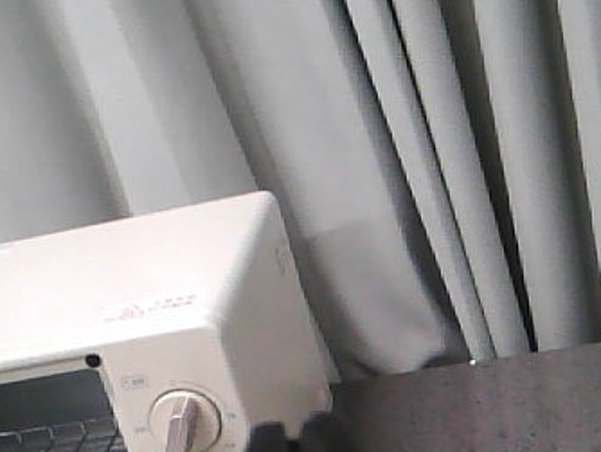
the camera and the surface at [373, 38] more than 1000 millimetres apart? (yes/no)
No.

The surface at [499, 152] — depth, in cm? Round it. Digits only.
69

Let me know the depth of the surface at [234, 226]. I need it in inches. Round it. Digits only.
22

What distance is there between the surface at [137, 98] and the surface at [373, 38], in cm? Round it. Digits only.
19

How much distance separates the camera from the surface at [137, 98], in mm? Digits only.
704

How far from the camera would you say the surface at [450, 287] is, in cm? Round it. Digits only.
73

